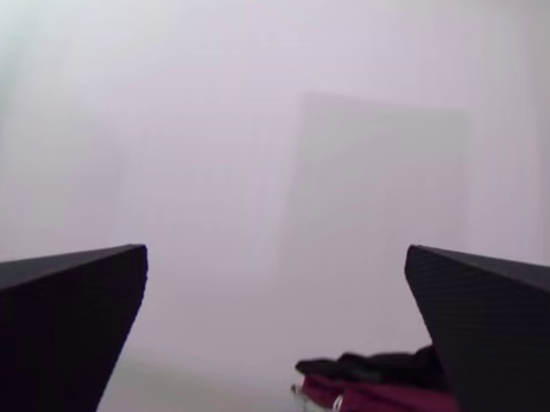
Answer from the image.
range to the surface at (246, 411)	635 mm
the surface at (465, 40) camera distance	740 mm
the surface at (39, 152) z-depth	765 mm
sensor-to-surface at (330, 65) distance	750 mm
